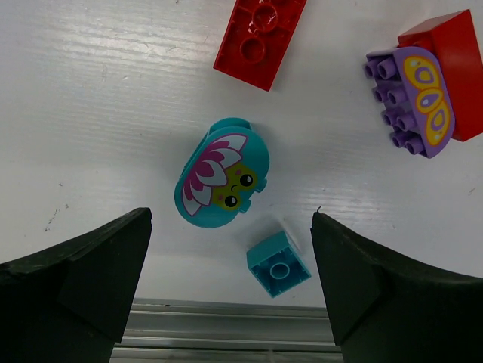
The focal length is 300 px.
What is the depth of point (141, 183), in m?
0.193
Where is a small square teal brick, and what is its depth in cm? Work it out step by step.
Position in the image: (278, 264)
Edges: (262, 241), (290, 288)
Apparent size = √((290 − 262)² + (288 − 241)²) = 55 px
Physical size ≈ 3.7 cm
Depth = focal length × physical size / apparent size = 300 × 3.7 / 55 = 20.2 cm
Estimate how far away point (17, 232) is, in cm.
20.1
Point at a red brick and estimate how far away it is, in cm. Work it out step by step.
Position in the image: (259, 35)
Edges: (229, 22), (287, 46)
Apparent size = √((287 − 229)² + (46 − 22)²) = 63 px
Physical size ≈ 3.1 cm
Depth = focal length × physical size / apparent size = 300 × 3.1 / 63 = 14.8 cm
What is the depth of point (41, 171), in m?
0.187
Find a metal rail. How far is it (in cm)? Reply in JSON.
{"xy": [226, 333], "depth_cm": 26.0}
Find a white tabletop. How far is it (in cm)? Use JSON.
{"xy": [98, 114], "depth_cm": 17.6}
